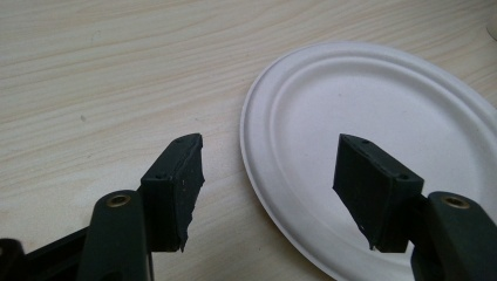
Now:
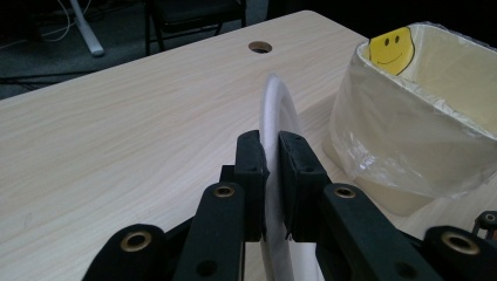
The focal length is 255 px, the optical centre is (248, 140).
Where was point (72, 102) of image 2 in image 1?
out of view
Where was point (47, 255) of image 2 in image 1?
[117, 76]
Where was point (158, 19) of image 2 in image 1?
out of view
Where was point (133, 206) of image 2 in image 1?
[225, 48]
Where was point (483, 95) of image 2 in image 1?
out of view
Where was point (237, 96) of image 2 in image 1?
out of view
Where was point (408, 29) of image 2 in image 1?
out of view
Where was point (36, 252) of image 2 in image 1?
[105, 69]
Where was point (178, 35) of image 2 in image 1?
out of view
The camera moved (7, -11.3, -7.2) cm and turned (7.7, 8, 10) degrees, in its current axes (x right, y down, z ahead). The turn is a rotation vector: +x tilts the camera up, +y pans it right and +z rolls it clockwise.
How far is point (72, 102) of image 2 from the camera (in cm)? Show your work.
Same point in image 1: out of view, so can't triangulate
Estimated depth ≈ 37.8 cm
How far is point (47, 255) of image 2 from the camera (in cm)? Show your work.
Same point in image 1: (117, 76)
Lens distortion: small
Corrected for the turn = (117, 76) rotated by (-7.7, -8, -10) degrees = (64, 136)
Disparity in y = 136 - 255 = -119 px
Pixels from centre = 136 - 140 = -4 px
Depth = (focal length × move down - pixels from centre × move ahead) / disparity = (255 × (-11.3) - (-4) × (-7.2)) / (-119) = (-2881.5 - 28.8) / (-119) = -2910.3 / (-119) = 24.5 cm
